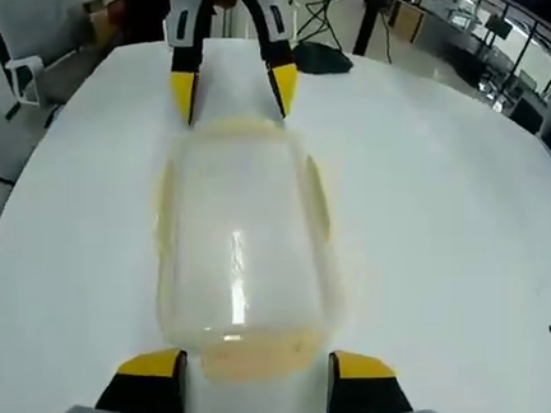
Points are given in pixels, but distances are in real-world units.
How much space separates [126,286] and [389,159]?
10.13 inches

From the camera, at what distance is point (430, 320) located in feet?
0.534

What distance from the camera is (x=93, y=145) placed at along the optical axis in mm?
210

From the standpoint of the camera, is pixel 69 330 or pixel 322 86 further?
pixel 322 86

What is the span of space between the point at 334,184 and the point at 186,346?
0.166m

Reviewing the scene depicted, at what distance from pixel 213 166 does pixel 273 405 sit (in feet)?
0.586

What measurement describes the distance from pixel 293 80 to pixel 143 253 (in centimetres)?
17.8

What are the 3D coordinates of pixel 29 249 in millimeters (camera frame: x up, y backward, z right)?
(-30, -141, -189)

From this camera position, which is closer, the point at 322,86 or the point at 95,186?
the point at 95,186

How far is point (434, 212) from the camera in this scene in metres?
0.225

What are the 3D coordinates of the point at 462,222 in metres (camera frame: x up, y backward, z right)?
(-0.013, -0.226, 0.192)

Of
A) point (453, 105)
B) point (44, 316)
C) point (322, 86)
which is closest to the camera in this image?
point (44, 316)

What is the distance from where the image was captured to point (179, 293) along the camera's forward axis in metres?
0.149

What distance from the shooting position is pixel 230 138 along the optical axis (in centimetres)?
23.5

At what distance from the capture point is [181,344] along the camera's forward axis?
13.2 centimetres

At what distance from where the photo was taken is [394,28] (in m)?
3.573

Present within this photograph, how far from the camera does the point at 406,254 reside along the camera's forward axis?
19.3 cm

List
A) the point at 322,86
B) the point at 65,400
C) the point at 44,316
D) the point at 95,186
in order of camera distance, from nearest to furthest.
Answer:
the point at 65,400 → the point at 44,316 → the point at 95,186 → the point at 322,86

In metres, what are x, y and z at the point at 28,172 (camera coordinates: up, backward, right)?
(0.039, -0.181, -0.242)

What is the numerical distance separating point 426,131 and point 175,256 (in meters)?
0.332

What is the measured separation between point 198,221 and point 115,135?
0.441 feet

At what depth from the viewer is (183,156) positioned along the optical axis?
215mm

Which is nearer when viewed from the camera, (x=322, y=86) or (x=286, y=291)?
(x=286, y=291)
